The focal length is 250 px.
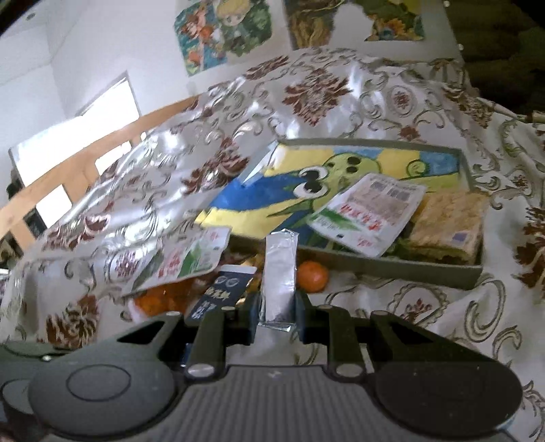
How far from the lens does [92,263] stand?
1.014 feet

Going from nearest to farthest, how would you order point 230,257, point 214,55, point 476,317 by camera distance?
point 476,317 < point 230,257 < point 214,55

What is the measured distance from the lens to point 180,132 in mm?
621

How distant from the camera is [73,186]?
19.96 inches

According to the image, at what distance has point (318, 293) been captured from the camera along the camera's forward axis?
262 millimetres

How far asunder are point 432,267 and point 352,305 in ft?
0.28

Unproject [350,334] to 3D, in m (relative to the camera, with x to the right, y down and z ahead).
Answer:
(0.024, 0.031, 0.074)

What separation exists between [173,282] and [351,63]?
64.0cm

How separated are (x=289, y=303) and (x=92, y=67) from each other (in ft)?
7.12

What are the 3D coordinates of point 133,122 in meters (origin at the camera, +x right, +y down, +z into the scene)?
(-0.456, -0.364, 0.657)

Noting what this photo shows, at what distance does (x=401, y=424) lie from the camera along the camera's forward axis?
0.03 meters

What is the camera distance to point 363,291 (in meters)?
0.24

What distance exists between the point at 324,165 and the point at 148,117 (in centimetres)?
64.6

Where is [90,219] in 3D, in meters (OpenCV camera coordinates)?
(-0.353, -0.032, 0.386)

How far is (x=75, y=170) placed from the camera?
503 mm

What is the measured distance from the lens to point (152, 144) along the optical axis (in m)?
0.59

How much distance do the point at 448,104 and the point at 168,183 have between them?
64.5 centimetres

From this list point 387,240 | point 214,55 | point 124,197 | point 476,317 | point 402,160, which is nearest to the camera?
point 476,317

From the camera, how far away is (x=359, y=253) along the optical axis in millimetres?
255

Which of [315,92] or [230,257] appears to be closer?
[230,257]

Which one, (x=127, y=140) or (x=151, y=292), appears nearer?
(x=151, y=292)

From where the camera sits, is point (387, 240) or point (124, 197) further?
point (124, 197)

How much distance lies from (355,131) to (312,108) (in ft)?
0.38
